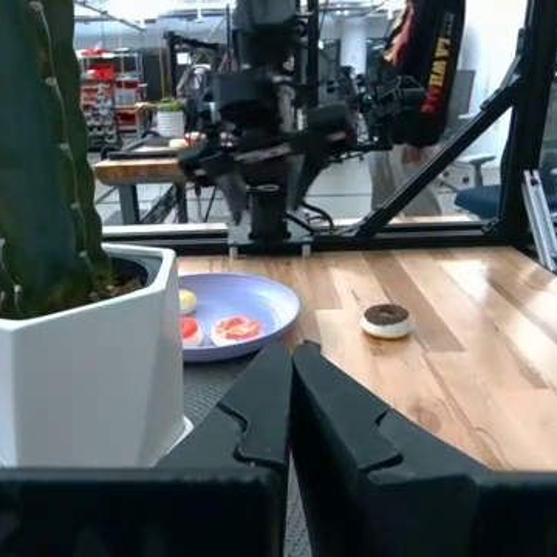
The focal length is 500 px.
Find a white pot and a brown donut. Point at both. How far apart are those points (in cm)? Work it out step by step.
White pot: pixel (68, 378), depth: about 25.0 cm
Brown donut: pixel (386, 314), depth: about 50.4 cm
Offset in the image plane: about 22.8 cm
Depth offset = 50.4 - 25.0 = 25.4 cm
Total distance = sqrt(offset in the image plane^2 + depth offset^2) = sqrt(22.8^2 + 25.4^2) = 34.1 cm
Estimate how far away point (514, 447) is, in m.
0.335
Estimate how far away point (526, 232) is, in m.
0.742
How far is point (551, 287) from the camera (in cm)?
60.1
